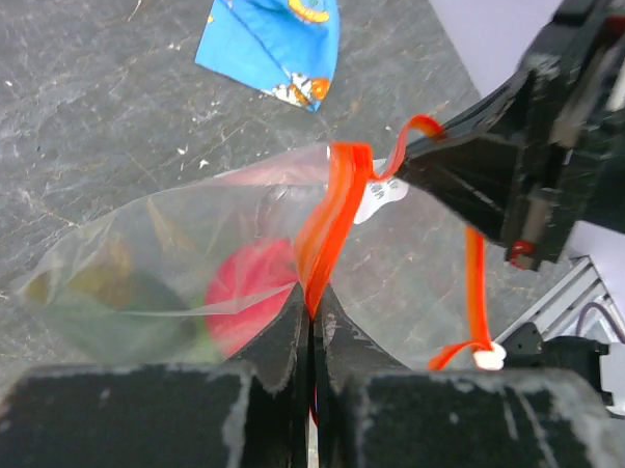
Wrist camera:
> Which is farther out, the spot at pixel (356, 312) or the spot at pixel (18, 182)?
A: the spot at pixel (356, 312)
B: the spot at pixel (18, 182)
A
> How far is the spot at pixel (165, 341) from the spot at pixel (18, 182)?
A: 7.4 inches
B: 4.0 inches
A
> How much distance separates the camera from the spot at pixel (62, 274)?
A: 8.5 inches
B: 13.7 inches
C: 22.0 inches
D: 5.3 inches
B
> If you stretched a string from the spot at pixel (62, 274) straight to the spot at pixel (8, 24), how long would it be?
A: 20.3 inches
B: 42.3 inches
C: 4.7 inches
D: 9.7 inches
D
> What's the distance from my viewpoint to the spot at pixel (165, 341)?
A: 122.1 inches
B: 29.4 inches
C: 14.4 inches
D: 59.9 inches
C
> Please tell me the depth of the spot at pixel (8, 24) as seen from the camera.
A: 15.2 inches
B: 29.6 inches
A
